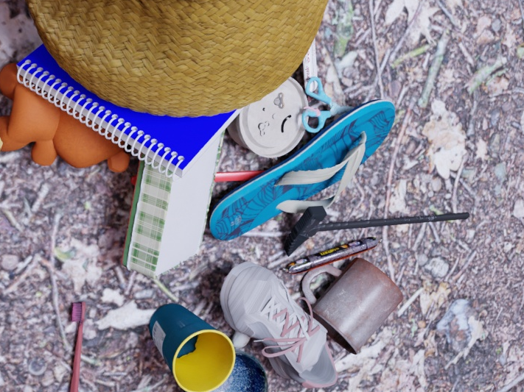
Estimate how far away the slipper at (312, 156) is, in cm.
87.4
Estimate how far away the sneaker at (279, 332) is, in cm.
86.7
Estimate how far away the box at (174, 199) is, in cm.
78.6
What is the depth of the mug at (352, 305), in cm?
94.5
